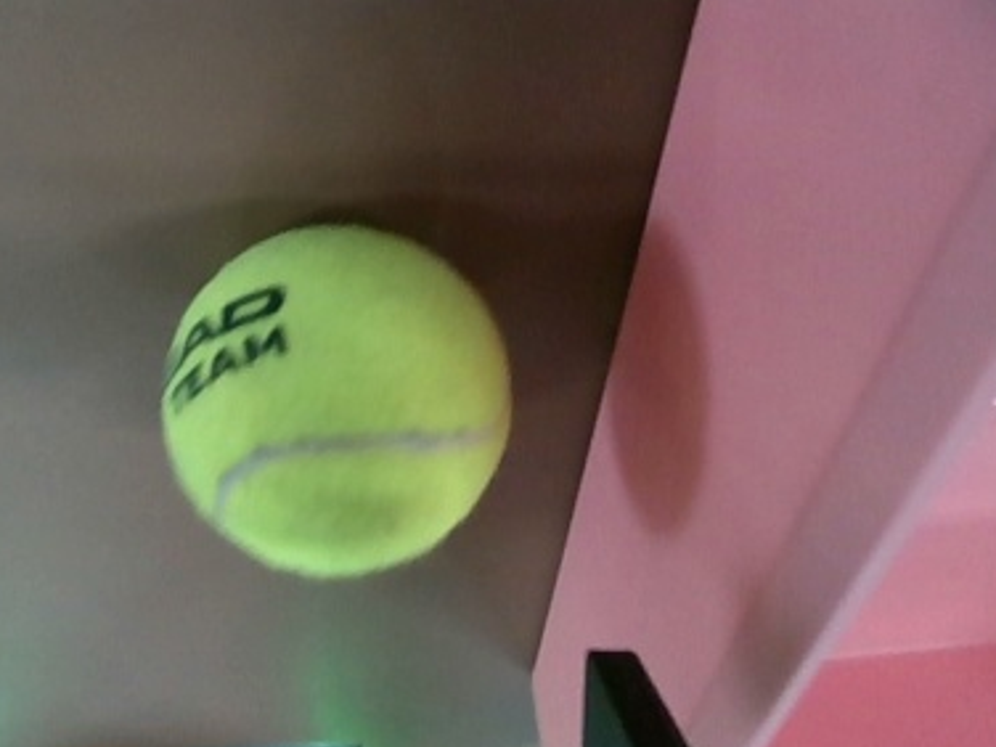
In this wrist photo, which way must the tennis ball be shifted sideways to sit at the horizontal centre? Answer: right
Would the tennis ball turn out too wide for fingers spreading to 100 millimeters? Answer yes or no. Answer: no
